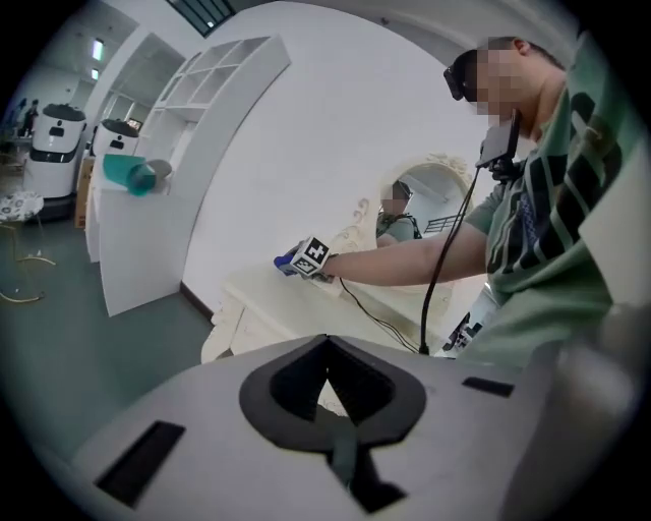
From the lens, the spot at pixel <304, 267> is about 15.1 in away.
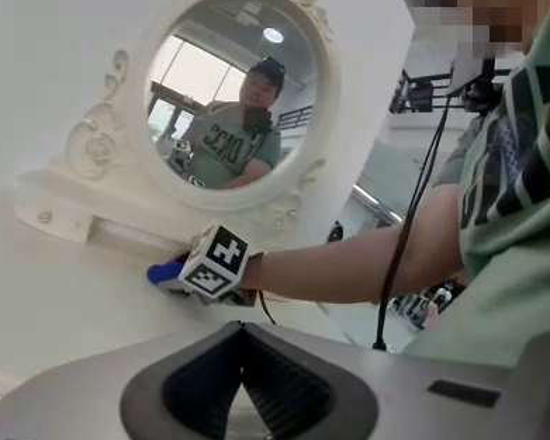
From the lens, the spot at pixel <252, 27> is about 18.1 in away.
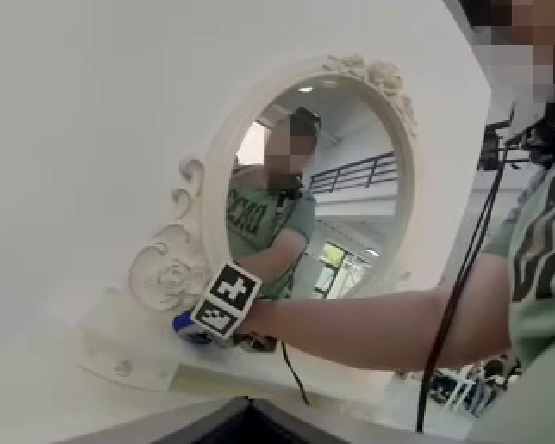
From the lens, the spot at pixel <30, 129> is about 15.4 in away.
